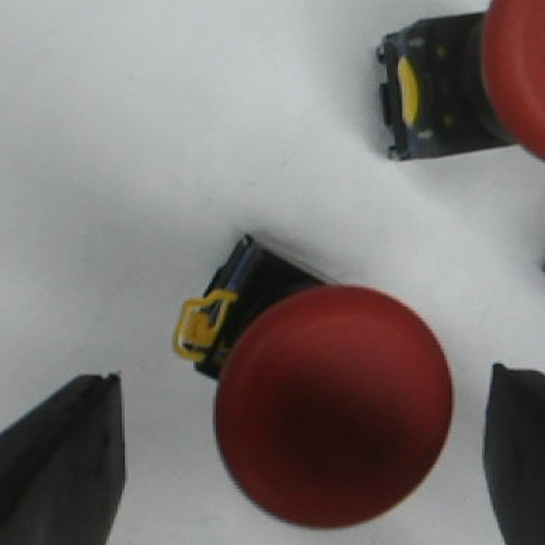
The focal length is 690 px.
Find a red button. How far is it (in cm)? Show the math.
Location: (332, 405)
Edges: (279, 517), (389, 296)
Size in pixels = √((389 - 279)² + (517 - 296)²) = 247 px
Physical size ≈ 3.8 cm
Depth = focal length × physical size / size in pixels = 690 × 3.8 / 247 = 10.6 cm
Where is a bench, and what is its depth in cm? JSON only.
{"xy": [66, 164], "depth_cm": 16.9}
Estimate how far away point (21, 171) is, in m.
0.168
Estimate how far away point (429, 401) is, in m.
0.109
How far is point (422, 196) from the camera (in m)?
0.184
